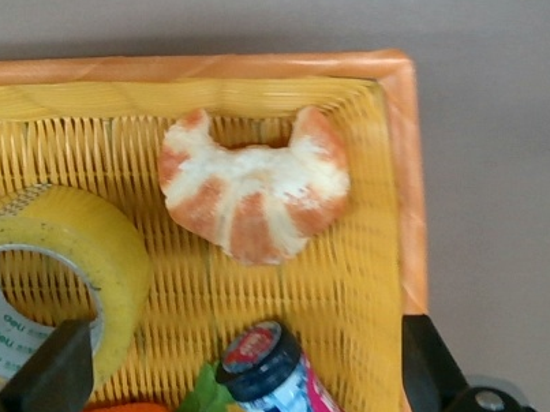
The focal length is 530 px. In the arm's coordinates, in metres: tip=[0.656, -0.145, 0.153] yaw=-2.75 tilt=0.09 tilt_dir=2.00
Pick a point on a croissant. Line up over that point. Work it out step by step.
Croissant: at (257, 201)
Where the gripper would land: (258, 213)
Offset right in the image ~ -0.001 m
Offset up in the image ~ 0.005 m
Image right, in the arm's axes = (cos(yaw), sin(yaw)) = (cos(-2.75), sin(-2.75)) = (-0.924, -0.382)
Image up, in the arm's axes = (-sin(yaw), cos(yaw)) = (0.382, -0.924)
Move = offset right * image right + offset up * image up = -0.001 * (-0.924, -0.382) + 0.005 * (0.382, -0.924) = (0.003, -0.004) m
Target = tip + move = (0.656, -0.145) + (0.003, -0.004) = (0.659, -0.149) m
Length of the move = sqrt(0.003**2 + (-0.004)**2) = 0.005 m
Lined up already (within 0.02 m)? 0.005 < 0.02, so yes
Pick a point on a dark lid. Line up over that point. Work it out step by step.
Dark lid: at (259, 360)
Where the gripper would land: (258, 213)
Offset right in the image ~ -0.001 m
Offset up in the image ~ -0.092 m
Image right, in the arm's axes = (cos(yaw), sin(yaw)) = (cos(-2.75), sin(-2.75)) = (-0.924, -0.382)
Image up, in the arm's axes = (-sin(yaw), cos(yaw)) = (0.382, -0.924)
Move = offset right * image right + offset up * image up = -0.001 * (-0.924, -0.382) + (-0.092) * (0.382, -0.924) = (-0.034, 0.085) m
Target = tip + move = (0.656, -0.145) + (-0.034, 0.085) = (0.622, -0.060) m
Length of the move = sqrt((-0.034)**2 + 0.085**2) = 0.092 m
Lined up already (within 0.02 m)? 0.092 >= 0.02, so no
